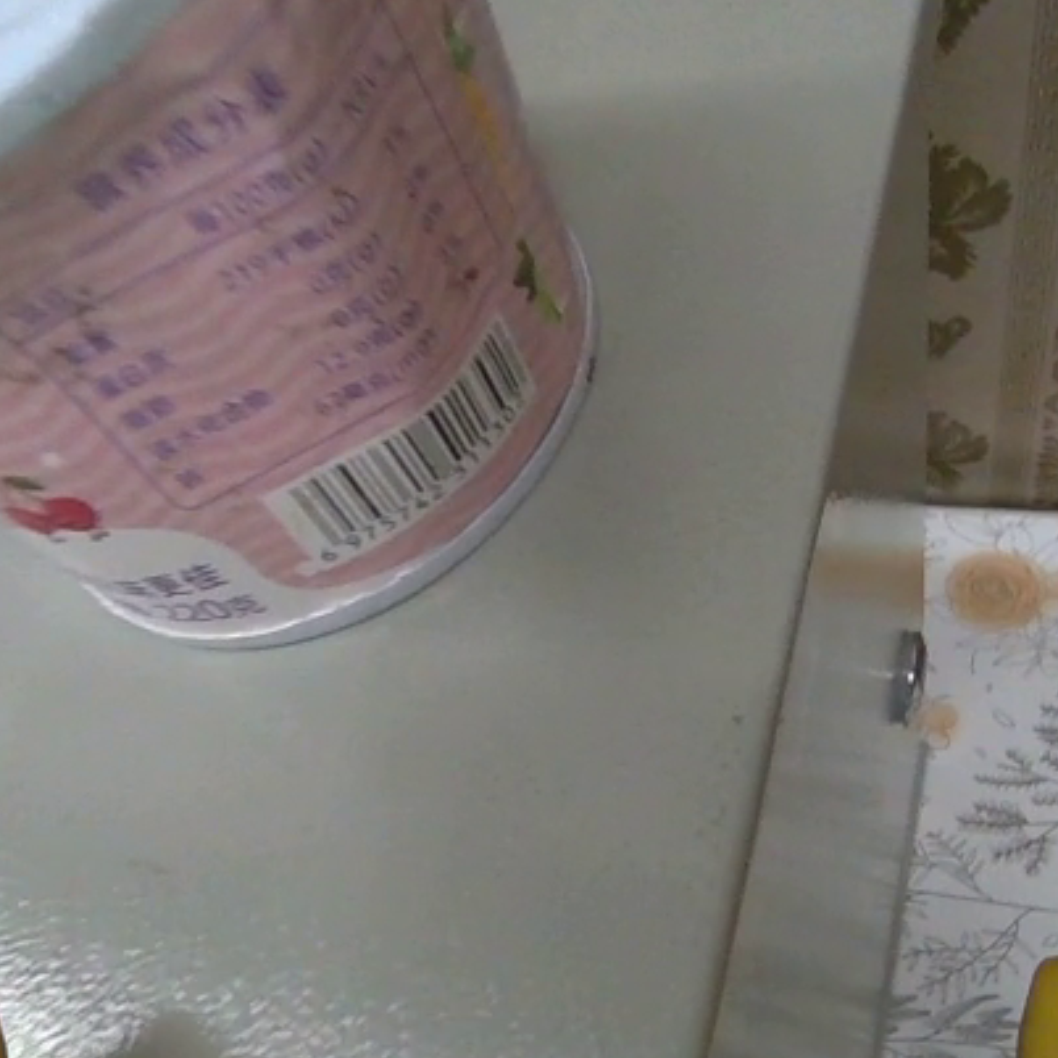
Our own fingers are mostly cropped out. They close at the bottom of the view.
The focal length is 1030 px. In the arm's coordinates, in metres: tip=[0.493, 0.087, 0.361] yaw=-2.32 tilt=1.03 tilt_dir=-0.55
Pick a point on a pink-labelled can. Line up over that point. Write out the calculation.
Pink-labelled can: pixel (209, 280)
Going straight down, the gripper lands at: (512, 1014)
Error right in the picture ≈ -0.005 m
Error up in the picture ≈ 0.044 m
Picture right, in the arm's axes = (cos(yaw), sin(yaw)) = (cos(-2.32), sin(-2.32)) = (-0.681, -0.732)
Picture up, in the arm's axes = (-sin(yaw), cos(yaw)) = (0.732, -0.681)
Move = error right · picture right + error up · picture up = -0.005 · (-0.681, -0.732) + 0.044 · (0.732, -0.681) = (0.036, -0.026) m
Target = tip + move = (0.493, 0.087) + (0.036, -0.026) = (0.529, 0.061) m
Length of the move = √(0.036² + (-0.026)²) = 0.044 m
Lined up to begin with (within 0.02 m)? 0.044 ≥ 0.02, so no
